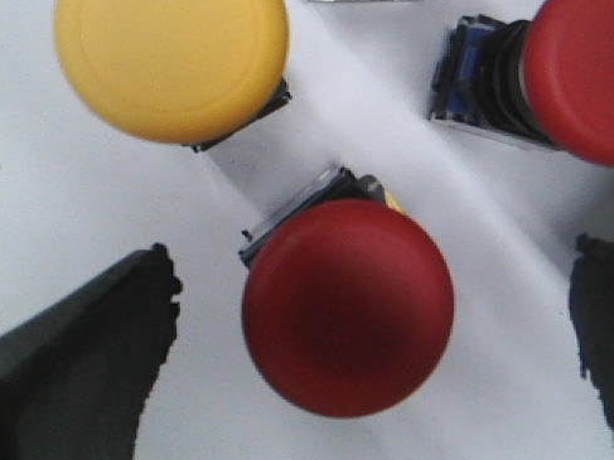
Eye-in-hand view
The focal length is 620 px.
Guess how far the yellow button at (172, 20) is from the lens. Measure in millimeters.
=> 103
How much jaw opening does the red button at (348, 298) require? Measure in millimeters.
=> 37
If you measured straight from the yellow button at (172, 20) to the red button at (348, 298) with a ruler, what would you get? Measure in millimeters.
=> 56
